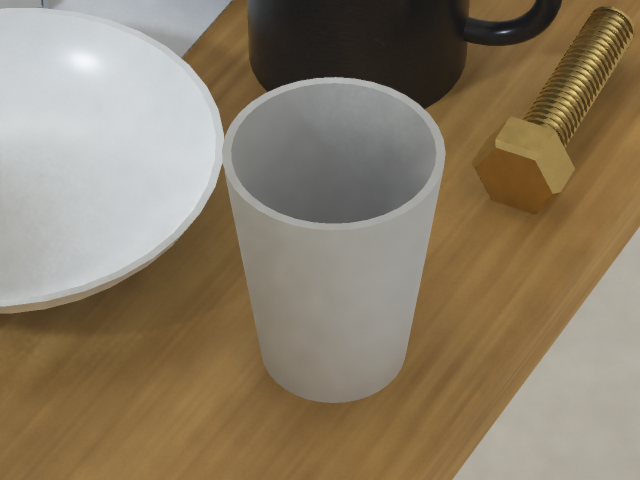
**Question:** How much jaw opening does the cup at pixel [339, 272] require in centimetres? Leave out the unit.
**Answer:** 6.6

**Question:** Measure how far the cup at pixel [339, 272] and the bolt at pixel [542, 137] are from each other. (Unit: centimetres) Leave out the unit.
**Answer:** 14.0

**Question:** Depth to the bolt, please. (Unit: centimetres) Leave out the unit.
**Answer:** 93.8

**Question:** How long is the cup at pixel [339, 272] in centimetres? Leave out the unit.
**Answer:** 11.2

